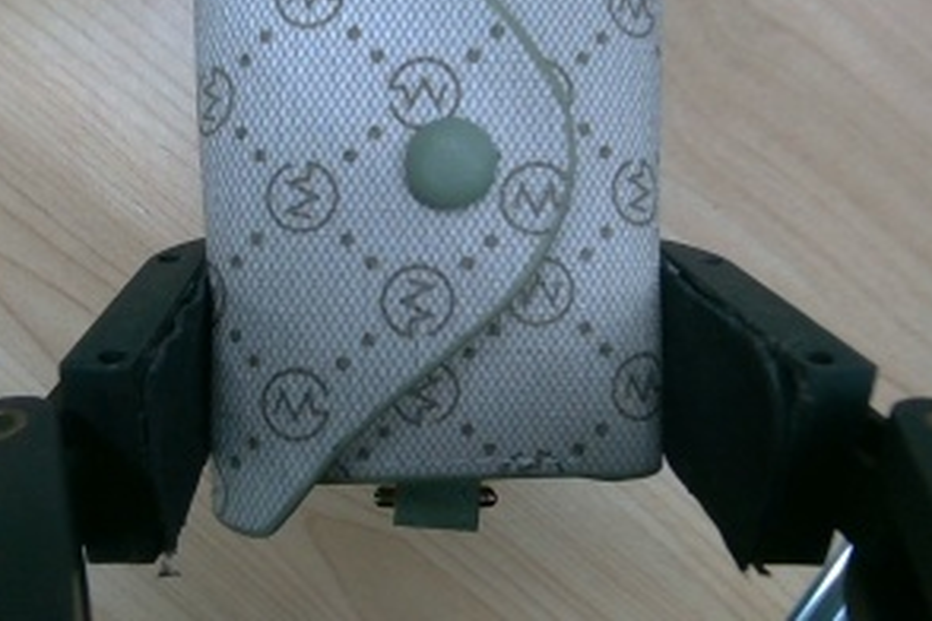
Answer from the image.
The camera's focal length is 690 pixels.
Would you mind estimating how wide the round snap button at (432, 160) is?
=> About 11 mm.
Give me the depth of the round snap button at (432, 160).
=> About 79 mm.
